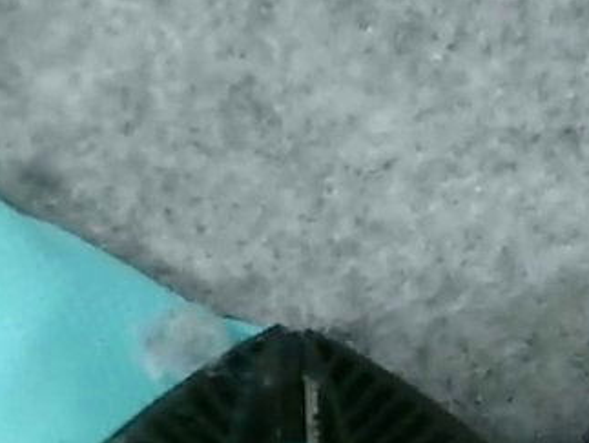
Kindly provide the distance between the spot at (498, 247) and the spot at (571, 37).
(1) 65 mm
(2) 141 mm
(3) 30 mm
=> (3) 30 mm
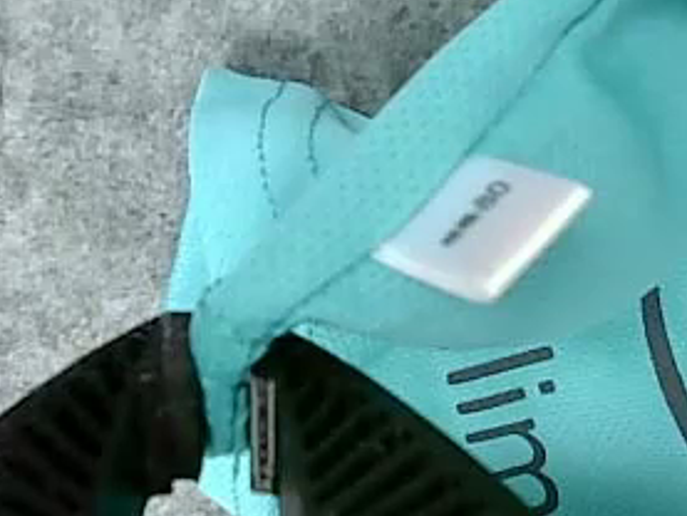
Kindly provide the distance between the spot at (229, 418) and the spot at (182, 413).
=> 8 mm
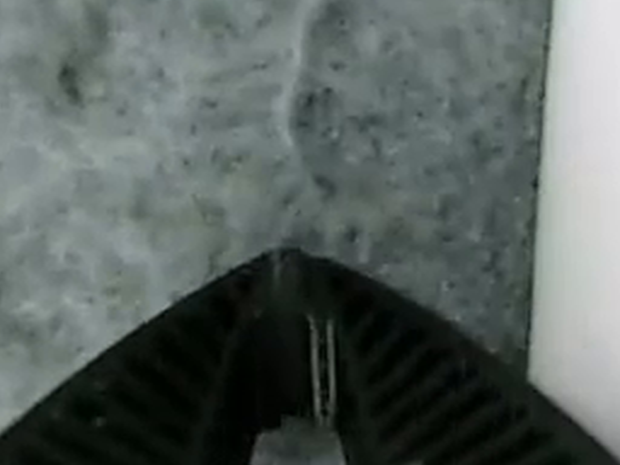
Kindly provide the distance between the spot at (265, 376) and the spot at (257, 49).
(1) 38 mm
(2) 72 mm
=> (1) 38 mm
